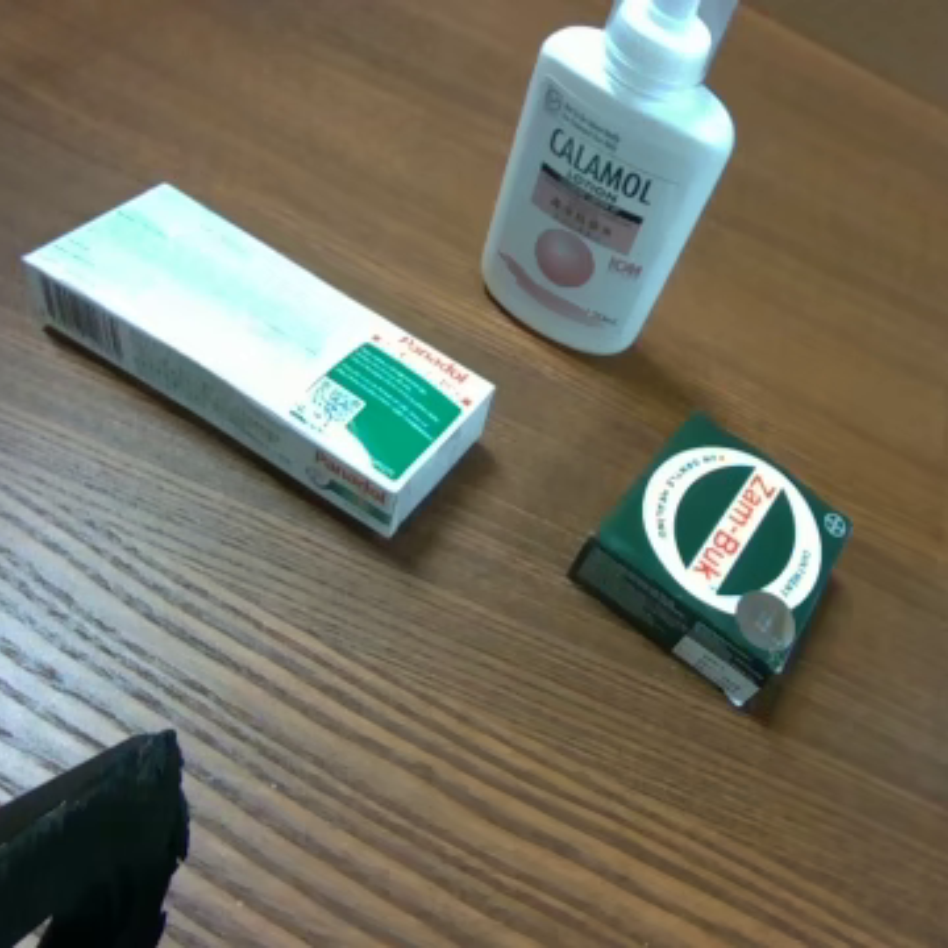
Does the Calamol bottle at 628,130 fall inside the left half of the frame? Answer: no
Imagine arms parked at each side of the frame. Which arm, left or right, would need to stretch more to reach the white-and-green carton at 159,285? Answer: right
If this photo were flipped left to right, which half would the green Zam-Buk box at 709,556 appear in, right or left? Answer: left
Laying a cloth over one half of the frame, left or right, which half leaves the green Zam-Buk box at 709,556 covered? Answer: right
